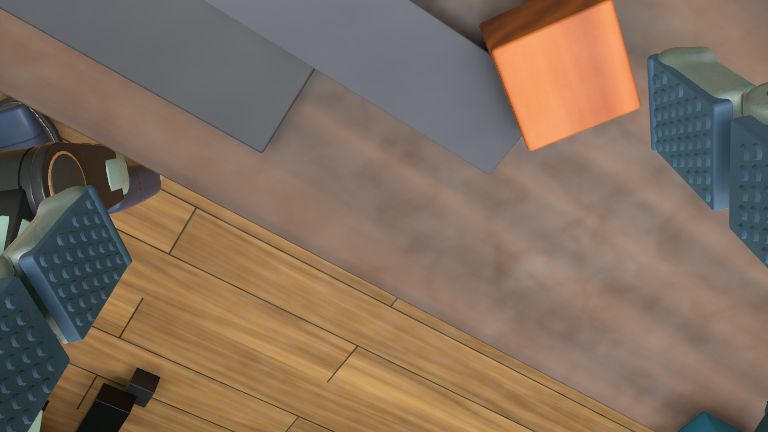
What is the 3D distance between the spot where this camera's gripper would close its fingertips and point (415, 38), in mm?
200

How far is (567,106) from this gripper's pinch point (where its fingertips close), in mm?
199

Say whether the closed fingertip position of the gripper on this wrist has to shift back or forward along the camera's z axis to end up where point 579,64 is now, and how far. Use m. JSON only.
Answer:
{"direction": "forward", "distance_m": 0.158}

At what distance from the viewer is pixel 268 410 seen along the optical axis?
5.152 feet

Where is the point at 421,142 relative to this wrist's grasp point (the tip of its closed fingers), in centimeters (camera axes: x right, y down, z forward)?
(2.6, -3.1, 23.3)

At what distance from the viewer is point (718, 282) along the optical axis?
459 millimetres

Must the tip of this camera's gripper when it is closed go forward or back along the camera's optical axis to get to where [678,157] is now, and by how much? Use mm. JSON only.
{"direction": "back", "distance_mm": 20}

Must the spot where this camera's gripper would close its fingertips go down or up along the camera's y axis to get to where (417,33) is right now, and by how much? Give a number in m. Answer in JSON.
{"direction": "up", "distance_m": 0.082}

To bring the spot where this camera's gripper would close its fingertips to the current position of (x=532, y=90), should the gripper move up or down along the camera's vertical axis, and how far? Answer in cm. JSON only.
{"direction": "up", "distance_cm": 5.0}

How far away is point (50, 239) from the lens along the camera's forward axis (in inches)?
5.89

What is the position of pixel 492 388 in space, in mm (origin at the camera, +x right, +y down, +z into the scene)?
(248, 395, 1538)

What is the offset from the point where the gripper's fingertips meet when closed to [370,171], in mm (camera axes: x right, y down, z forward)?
(-5, -15, 243)

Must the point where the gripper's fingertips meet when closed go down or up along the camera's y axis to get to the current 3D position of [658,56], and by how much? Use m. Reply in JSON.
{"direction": "up", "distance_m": 0.024}

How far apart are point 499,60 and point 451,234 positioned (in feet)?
0.465

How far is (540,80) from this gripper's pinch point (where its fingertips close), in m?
0.189

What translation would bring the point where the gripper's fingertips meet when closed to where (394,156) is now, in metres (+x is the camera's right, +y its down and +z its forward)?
(0.010, -0.023, 0.238)

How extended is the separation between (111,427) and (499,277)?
1270 millimetres

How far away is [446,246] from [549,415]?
4.190ft

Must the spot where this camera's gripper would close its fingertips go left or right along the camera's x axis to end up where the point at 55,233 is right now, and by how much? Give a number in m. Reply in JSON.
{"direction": "left", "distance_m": 0.071}

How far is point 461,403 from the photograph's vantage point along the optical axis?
156.3cm
